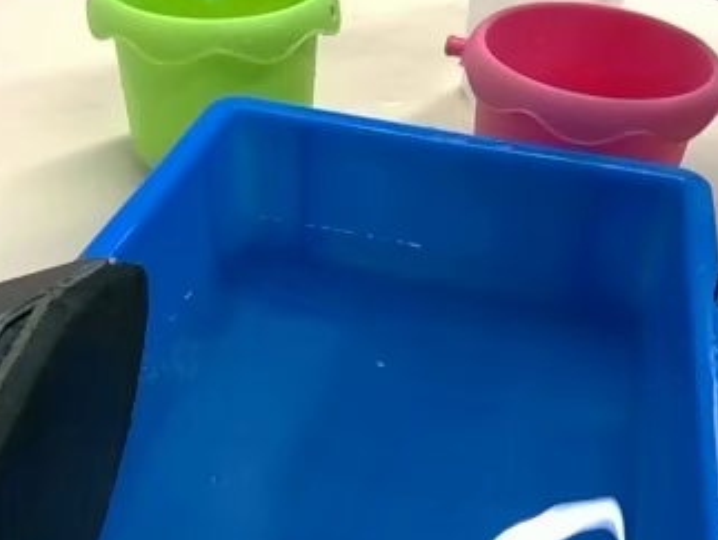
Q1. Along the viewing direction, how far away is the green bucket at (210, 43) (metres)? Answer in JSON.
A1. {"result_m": 0.366}

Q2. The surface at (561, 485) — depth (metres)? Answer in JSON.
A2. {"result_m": 0.281}

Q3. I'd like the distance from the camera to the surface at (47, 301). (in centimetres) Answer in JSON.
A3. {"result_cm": 7.8}

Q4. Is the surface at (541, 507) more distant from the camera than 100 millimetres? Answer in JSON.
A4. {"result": true}

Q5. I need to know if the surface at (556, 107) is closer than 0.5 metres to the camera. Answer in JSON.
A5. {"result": true}

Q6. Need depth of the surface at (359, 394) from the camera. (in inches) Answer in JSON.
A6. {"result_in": 12.4}

